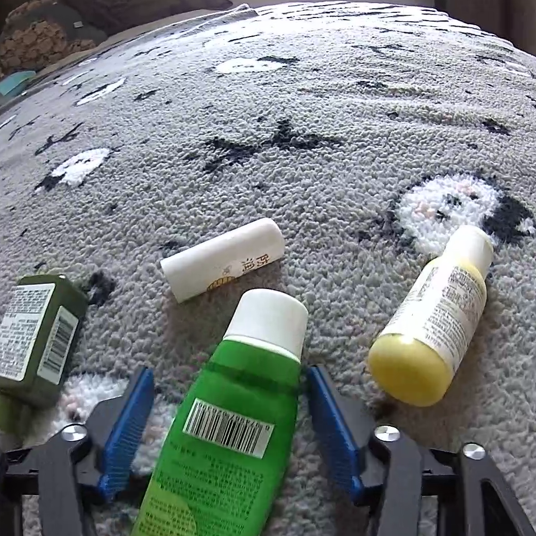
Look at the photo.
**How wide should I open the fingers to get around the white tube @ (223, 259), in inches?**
0.8 inches.

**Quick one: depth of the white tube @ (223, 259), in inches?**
5.2 inches.

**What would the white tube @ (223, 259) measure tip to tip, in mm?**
53 millimeters.

